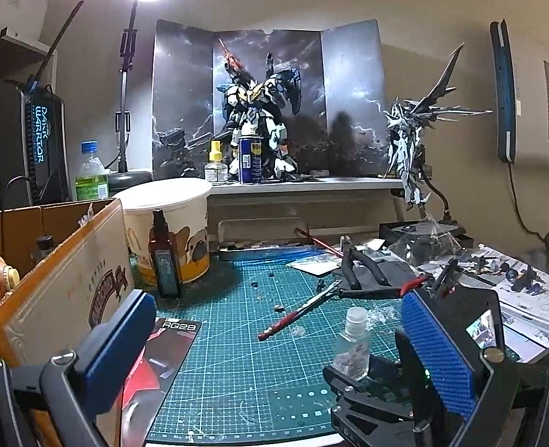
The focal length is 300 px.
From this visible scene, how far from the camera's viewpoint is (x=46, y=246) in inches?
11.69

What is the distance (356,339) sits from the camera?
0.761 feet

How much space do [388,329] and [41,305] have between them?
344 millimetres

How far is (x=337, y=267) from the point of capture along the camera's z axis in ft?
1.67

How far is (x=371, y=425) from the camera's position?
15.4 cm

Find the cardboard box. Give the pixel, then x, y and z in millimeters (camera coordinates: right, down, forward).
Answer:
(55, 285), at (-129, 38, 137)

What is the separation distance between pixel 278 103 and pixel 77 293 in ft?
1.60

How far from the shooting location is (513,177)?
822 mm

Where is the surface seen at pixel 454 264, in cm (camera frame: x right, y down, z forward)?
(30.4, 7.3, 43.3)

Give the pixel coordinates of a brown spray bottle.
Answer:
(165, 257)

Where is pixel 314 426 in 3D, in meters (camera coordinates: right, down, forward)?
(0.031, 0.165, 0.198)

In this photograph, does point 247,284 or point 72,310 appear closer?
point 72,310

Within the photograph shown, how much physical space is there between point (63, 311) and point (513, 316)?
0.48 m

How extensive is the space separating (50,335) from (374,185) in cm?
60.0

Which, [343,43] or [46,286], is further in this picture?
[343,43]

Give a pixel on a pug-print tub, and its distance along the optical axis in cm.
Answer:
[184, 217], 42.3 cm

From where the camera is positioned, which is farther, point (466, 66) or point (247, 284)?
point (466, 66)

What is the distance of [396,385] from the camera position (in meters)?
0.23

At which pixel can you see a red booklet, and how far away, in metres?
[165, 348], 0.299 metres

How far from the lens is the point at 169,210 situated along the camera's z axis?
0.40m

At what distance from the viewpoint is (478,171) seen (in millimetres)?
796
